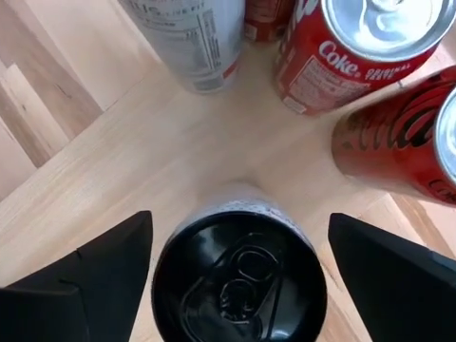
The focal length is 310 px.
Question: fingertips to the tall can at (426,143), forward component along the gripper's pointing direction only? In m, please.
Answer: approximately 0.027 m

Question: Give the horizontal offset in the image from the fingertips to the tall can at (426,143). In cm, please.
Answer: right 7.5 cm

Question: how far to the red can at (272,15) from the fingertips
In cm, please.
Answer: approximately 14.3 cm

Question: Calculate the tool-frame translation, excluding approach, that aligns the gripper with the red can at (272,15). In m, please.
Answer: right 0.022 m / up 0.079 m

